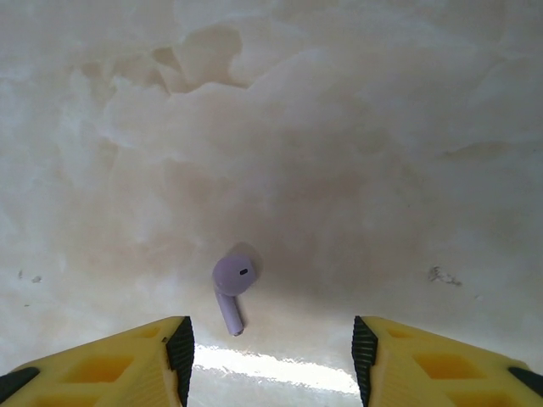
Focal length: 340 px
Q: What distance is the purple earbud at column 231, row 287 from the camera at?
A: 0.138 m
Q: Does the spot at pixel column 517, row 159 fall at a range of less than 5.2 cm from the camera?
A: no
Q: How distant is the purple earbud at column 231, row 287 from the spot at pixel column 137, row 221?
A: 0.051 m
